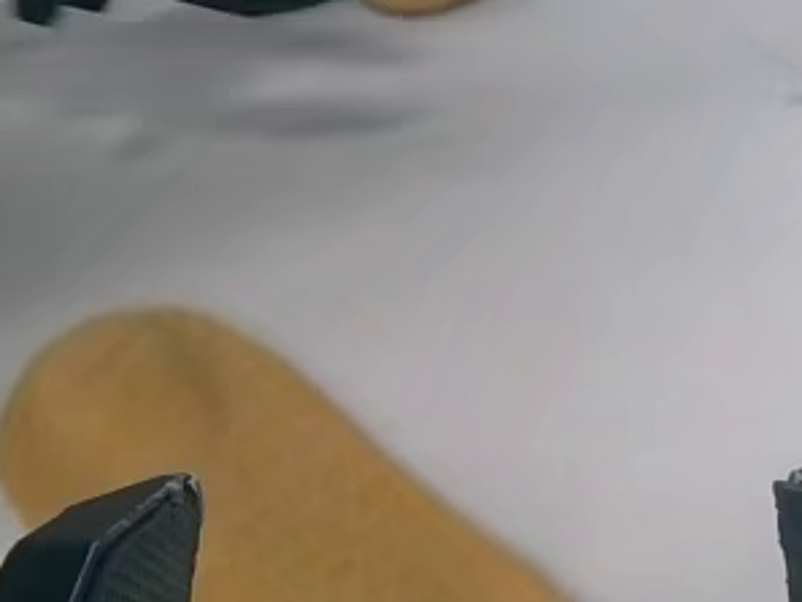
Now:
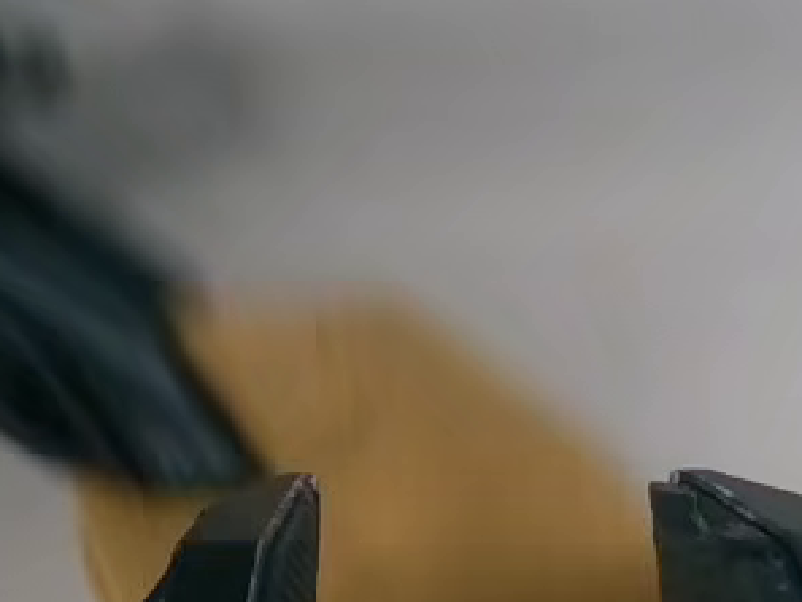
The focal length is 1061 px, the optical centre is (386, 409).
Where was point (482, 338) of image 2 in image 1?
[242, 301]
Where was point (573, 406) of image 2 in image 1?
[302, 331]
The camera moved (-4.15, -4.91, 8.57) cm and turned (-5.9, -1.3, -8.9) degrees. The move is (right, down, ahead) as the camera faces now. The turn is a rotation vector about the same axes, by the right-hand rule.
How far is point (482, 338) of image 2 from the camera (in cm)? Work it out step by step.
Match in image 1: (242, 301)
Lens distortion: small
With the camera's turn undone = (242, 301) rotated by (5.9, 1.3, 8.9) degrees = (291, 170)
Disparity in x = 291 - 482 = -191 px
Pixels from centre = 291 - 386 = -95 px
Depth = (focal length · move right - pixels from centre · move ahead) / disparity = (1061 · (-4.15) - (-95) · 8.57) / (-191) = (-4403.15 - (-814.15)) / (-191) = -3589 / (-191) = 18.8 cm
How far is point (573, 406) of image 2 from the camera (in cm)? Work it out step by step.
Match in image 1: (302, 331)
Lens distortion: small
With the camera's turn undone = (302, 331) rotated by (5.9, 1.3, 8.9) degrees = (347, 210)
Disparity in x = 347 - 573 = -226 px
Pixels from centre = 347 - 386 = -39 px
Depth = (focal length · move right - pixels from centre · move ahead) / disparity = (1061 · (-4.15) - (-39) · 8.57) / (-226) = (-4403.15 - (-334.23)) / (-226) = -4068.92 / (-226) = 18.0 cm
